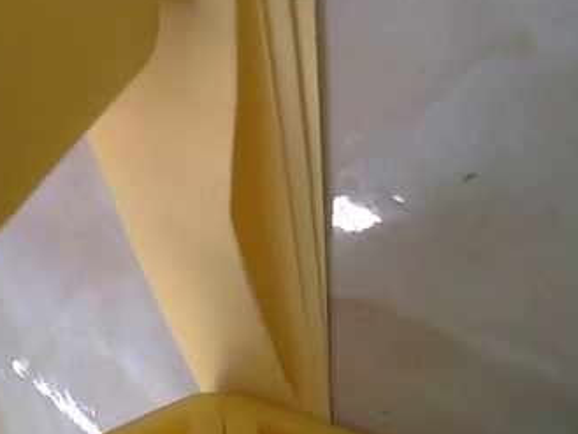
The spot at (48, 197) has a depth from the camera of 11 centimetres.
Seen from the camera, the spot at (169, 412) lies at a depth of 8 centimetres.
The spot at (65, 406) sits 12 centimetres from the camera.
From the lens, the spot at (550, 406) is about 7 centimetres away.
